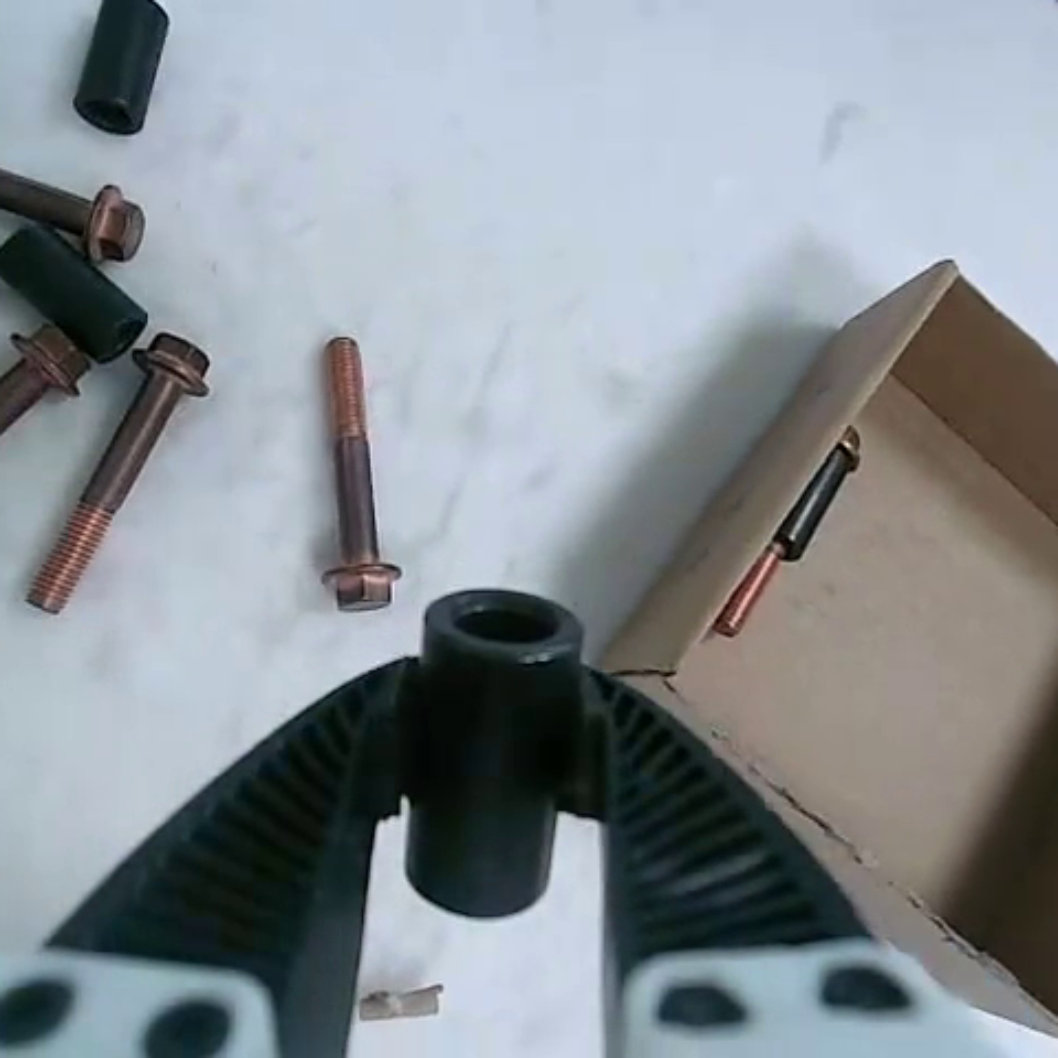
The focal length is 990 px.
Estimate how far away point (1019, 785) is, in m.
0.319
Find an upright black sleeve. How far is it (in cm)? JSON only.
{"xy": [499, 779], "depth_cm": 11.8}
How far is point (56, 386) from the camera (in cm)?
25.4
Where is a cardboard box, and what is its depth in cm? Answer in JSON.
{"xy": [1030, 728], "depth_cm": 32.4}
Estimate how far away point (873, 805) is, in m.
0.304
